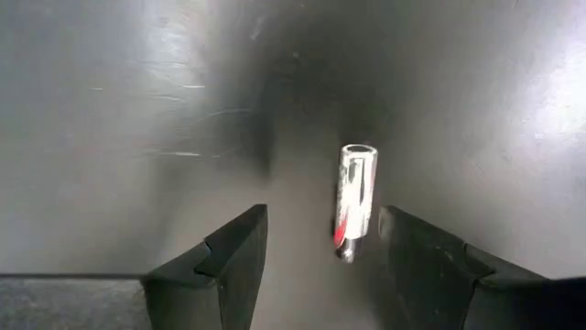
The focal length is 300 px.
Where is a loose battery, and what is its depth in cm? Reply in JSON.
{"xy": [353, 199], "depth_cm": 13.1}
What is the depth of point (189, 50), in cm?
11.3
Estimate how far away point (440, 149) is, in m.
0.142
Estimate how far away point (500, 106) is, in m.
0.136
